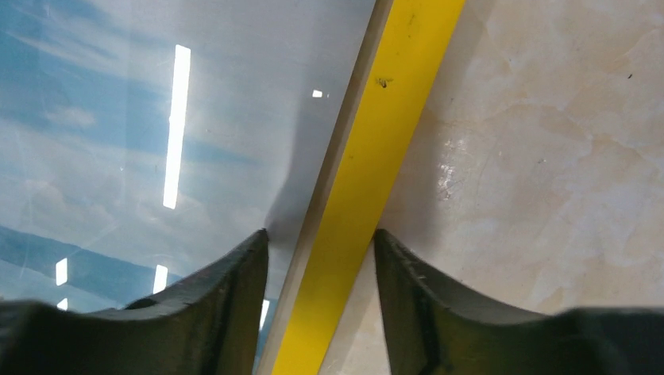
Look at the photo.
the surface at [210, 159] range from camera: 5.9in
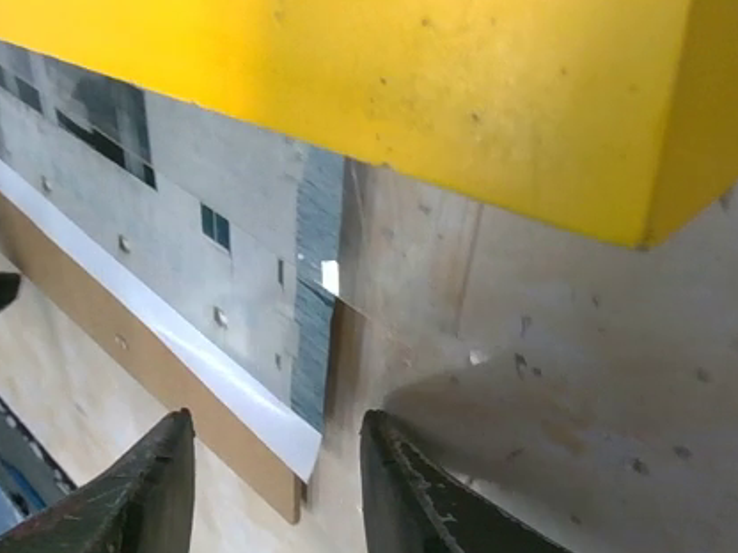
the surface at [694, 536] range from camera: 4.2in
